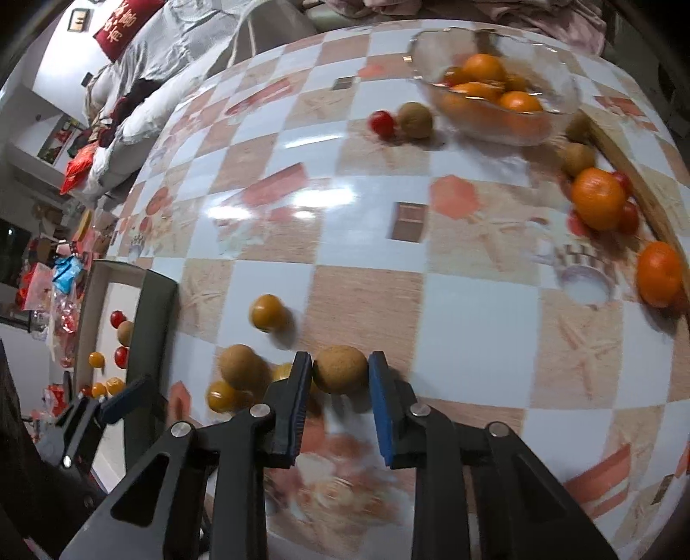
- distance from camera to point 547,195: 11.7 cm
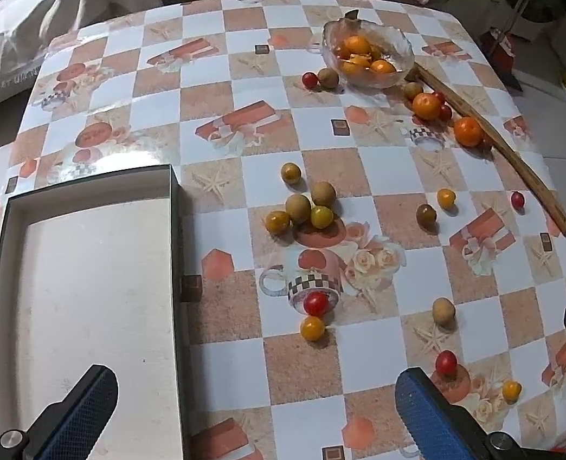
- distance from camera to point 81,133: 36.7 cm
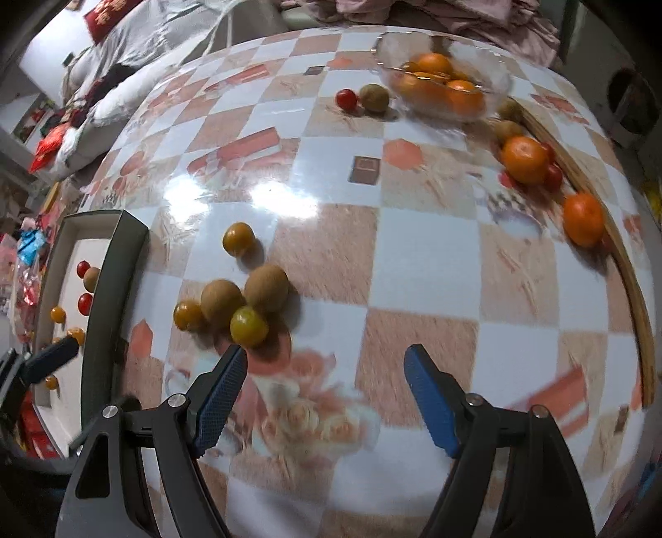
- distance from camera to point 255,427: 13.1 cm
